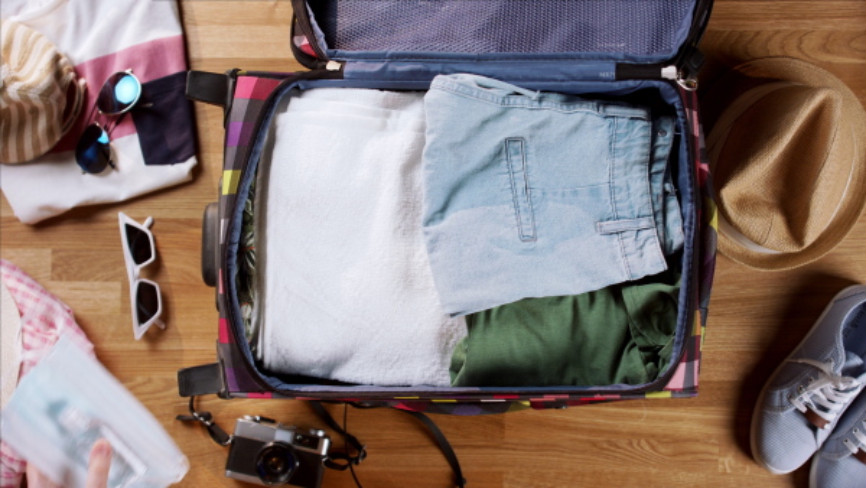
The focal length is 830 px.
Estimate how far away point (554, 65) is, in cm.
86.5
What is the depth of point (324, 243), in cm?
89.4
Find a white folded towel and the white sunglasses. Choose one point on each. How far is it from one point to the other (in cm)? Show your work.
White folded towel: pixel (351, 244), depth ≈ 89.6 cm
White sunglasses: pixel (134, 264), depth ≈ 104.4 cm
Offset in the image plane ≈ 28.6 cm
Depth offset = 104.4 − 89.6 = 14.8 cm
Distance = √(offset in the image plane² + depth offset²) = √(28.6² + 14.8²) = 32.2 cm
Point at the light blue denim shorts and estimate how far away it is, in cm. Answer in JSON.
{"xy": [541, 194], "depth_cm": 86.0}
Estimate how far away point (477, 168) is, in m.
0.87
